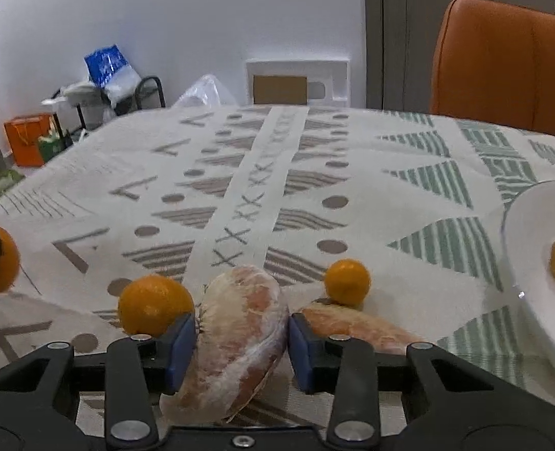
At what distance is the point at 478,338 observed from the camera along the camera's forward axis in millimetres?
170

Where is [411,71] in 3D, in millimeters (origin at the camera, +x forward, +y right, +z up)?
(1430, 566, 636)

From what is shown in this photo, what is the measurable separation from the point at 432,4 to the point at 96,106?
1659 mm

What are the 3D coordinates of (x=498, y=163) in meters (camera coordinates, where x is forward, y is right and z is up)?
(0.309, 0.206, 0.057)

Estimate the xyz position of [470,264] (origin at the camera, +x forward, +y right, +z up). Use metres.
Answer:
(0.211, 0.118, -0.023)

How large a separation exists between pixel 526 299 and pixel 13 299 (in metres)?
0.296

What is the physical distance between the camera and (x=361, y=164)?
307mm

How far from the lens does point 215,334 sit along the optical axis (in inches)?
4.65

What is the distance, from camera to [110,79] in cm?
159.8

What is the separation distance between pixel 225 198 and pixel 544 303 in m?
0.232

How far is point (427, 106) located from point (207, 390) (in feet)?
5.348

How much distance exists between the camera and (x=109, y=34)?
5.364 feet

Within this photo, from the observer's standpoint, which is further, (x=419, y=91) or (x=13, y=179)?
(x=13, y=179)

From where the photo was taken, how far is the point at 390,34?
53.86 inches

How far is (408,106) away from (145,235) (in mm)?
1516

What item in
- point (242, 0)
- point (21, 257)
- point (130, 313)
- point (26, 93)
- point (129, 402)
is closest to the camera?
point (129, 402)

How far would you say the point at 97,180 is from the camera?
13.40 inches

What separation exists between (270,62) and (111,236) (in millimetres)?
1477

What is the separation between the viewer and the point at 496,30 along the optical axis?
53.3 centimetres

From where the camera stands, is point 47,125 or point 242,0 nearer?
point 242,0

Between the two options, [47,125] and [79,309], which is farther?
[47,125]

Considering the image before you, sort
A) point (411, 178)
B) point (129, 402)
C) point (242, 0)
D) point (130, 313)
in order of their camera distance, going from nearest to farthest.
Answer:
point (129, 402), point (130, 313), point (411, 178), point (242, 0)

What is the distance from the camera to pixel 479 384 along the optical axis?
7.0 centimetres
